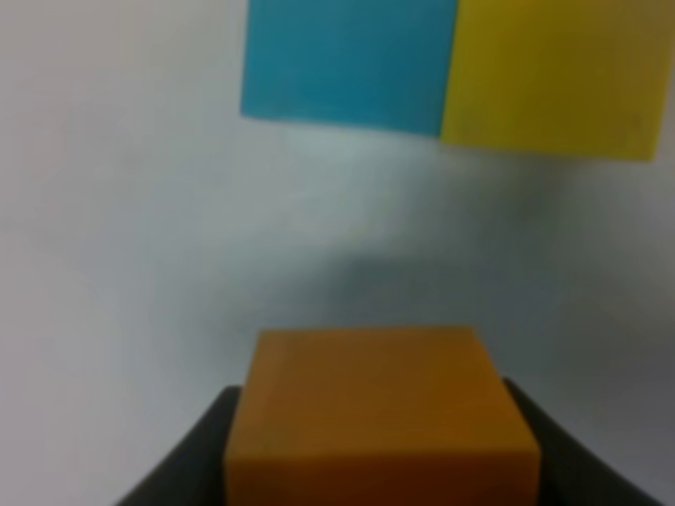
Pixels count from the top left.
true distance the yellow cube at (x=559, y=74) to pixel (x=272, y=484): 91 mm
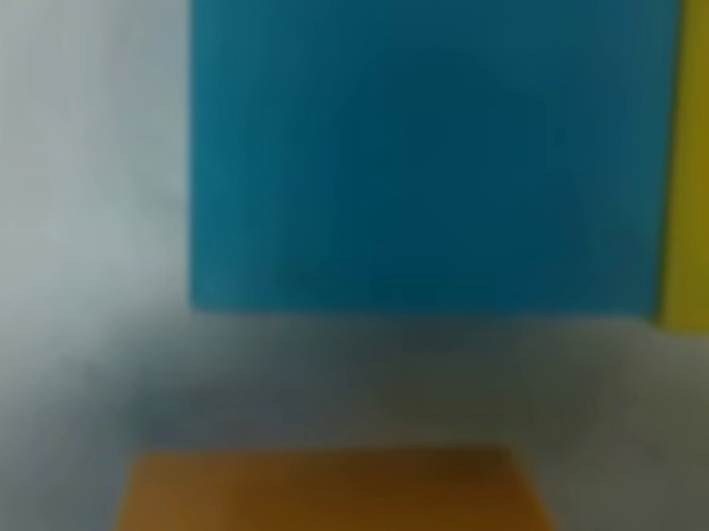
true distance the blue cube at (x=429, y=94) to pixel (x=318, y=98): 9 mm
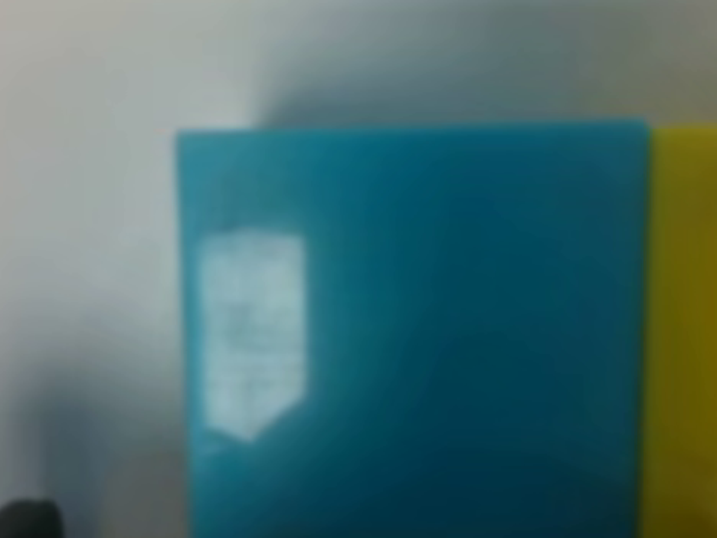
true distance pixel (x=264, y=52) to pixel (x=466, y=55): 27 mm
